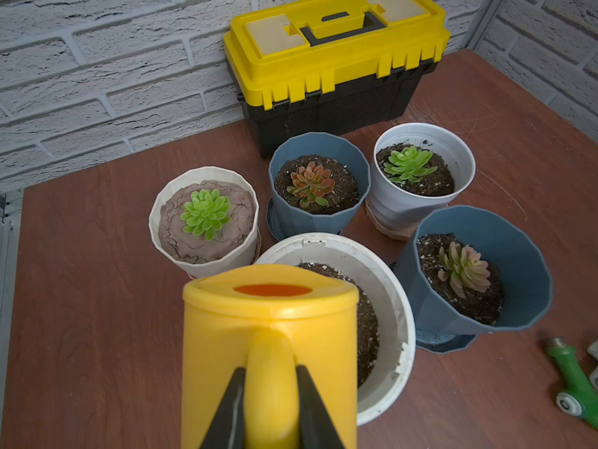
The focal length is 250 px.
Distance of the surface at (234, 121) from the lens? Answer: 24 inches
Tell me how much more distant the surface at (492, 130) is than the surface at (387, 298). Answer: 12 inches
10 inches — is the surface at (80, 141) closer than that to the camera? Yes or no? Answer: no
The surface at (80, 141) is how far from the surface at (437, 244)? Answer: 26 inches
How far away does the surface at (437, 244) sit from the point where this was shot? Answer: 14 inches
